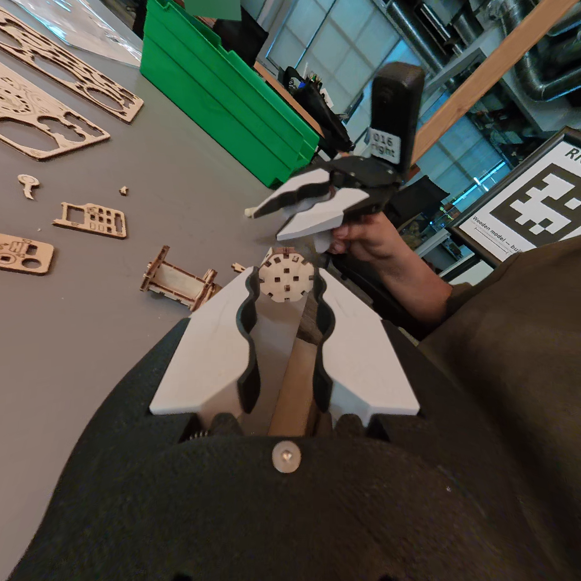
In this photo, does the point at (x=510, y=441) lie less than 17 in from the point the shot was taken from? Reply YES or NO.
YES

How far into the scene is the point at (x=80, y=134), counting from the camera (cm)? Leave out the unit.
21.2

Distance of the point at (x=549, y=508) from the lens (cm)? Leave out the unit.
14.5

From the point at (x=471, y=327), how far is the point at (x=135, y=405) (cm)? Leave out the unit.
31.5

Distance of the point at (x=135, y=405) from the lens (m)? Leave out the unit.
0.063

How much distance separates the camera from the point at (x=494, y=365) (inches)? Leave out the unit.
8.5

